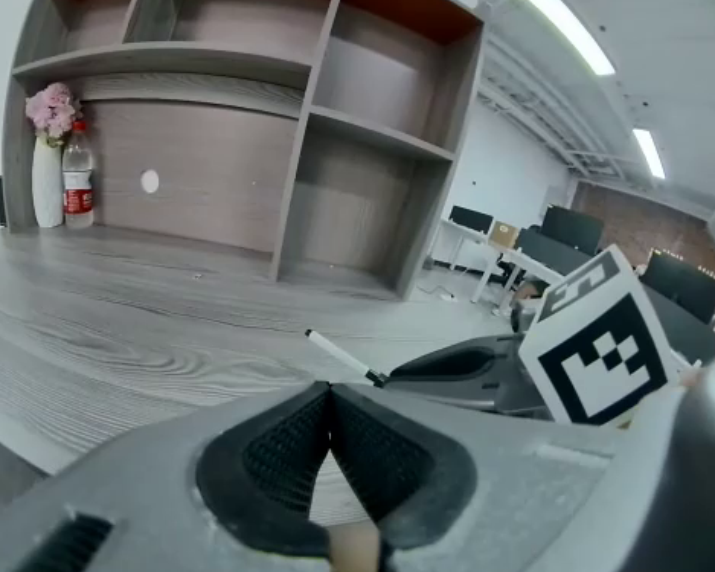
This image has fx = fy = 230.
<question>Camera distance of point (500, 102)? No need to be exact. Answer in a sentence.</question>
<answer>Point (500, 102) is at a depth of 2.76 m.</answer>
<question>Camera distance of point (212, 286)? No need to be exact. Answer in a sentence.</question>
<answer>Point (212, 286) is at a depth of 0.30 m.</answer>
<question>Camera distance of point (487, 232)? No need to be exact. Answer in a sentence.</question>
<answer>Point (487, 232) is at a depth of 2.70 m.</answer>
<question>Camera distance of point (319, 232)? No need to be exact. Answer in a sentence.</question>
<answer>Point (319, 232) is at a depth of 0.48 m.</answer>
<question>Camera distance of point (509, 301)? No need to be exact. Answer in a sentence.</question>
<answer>Point (509, 301) is at a depth of 2.78 m.</answer>
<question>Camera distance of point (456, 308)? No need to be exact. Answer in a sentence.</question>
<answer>Point (456, 308) is at a depth of 2.40 m.</answer>
